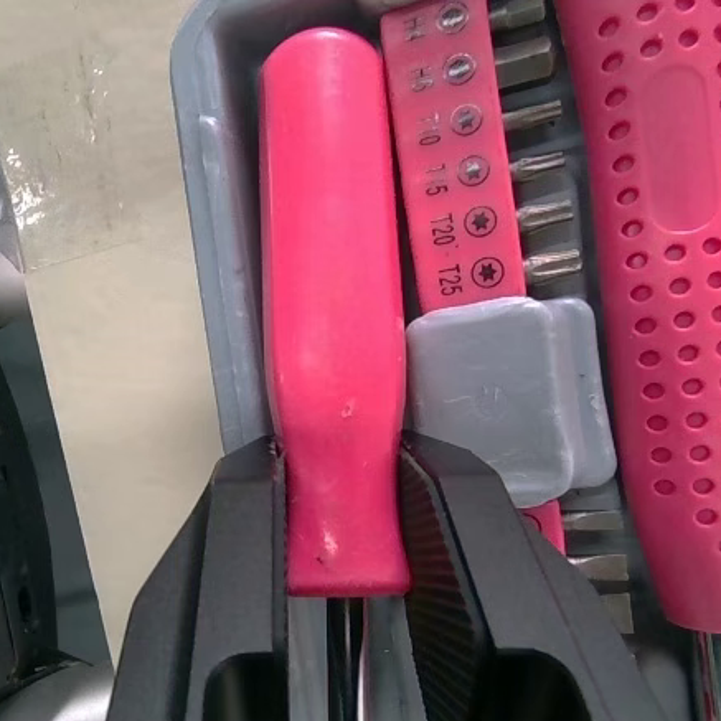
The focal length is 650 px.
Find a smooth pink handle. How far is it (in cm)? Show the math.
Position in the image: (334, 345)
Endpoints: (265, 315), (402, 309)
Size in pixels = sqrt((402 - 265)^2 + (315 - 309)^2) = 137 px
Real size: about 2.0 cm
Distance = focal length * real size / size in pixels = 650 * 2.0 / 137 = 9.5 cm
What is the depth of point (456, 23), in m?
0.096
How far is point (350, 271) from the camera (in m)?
0.090
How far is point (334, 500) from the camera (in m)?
0.086
